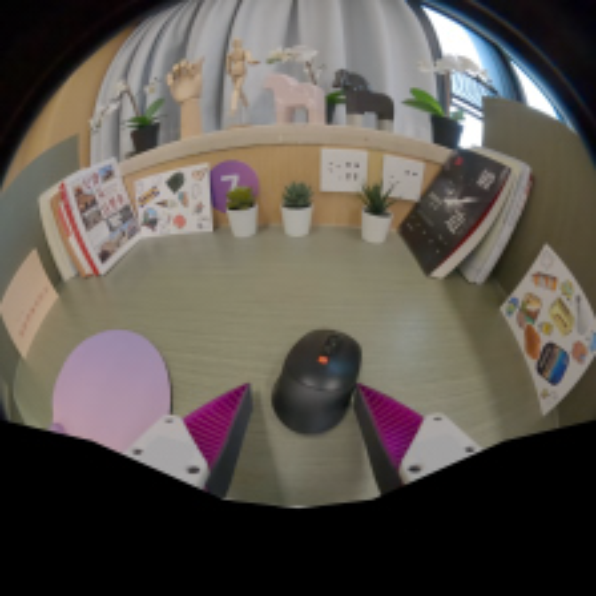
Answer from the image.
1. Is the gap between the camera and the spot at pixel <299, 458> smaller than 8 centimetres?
no
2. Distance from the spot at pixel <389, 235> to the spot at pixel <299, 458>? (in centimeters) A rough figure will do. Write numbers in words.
forty-three centimetres
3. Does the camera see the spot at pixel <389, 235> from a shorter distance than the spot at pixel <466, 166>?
no
